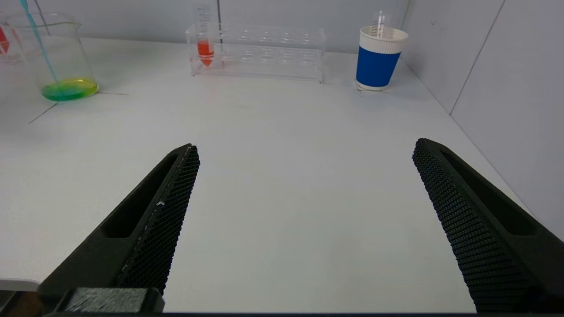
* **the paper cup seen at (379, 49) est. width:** 0.064 m.
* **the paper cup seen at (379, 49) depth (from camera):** 0.451 m.
